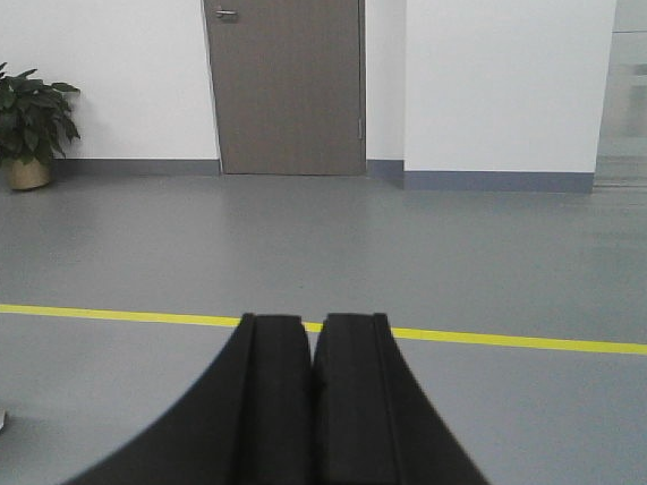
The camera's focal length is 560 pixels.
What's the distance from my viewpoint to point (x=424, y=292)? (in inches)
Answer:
80.3
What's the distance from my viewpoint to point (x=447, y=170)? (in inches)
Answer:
120.1
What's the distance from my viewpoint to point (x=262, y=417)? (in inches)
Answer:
3.8
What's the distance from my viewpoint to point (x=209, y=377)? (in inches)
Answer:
4.0
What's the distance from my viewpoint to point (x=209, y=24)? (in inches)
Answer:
125.5
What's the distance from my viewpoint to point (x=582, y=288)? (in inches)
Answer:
79.9
